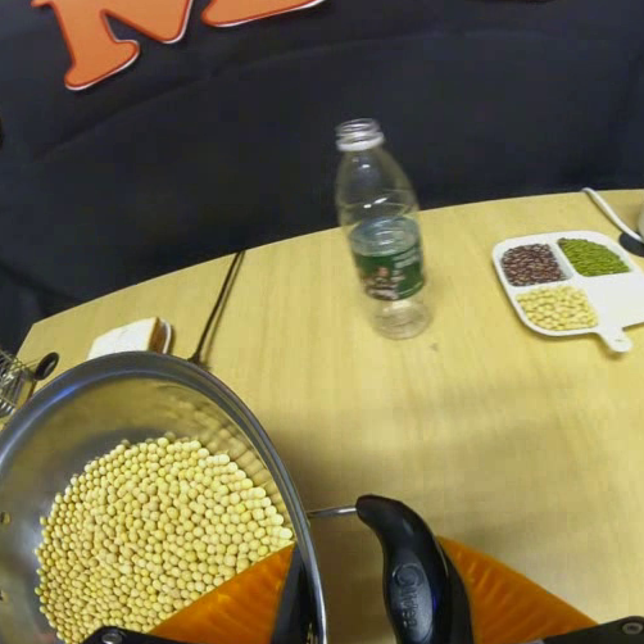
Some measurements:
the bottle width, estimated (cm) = 5.7
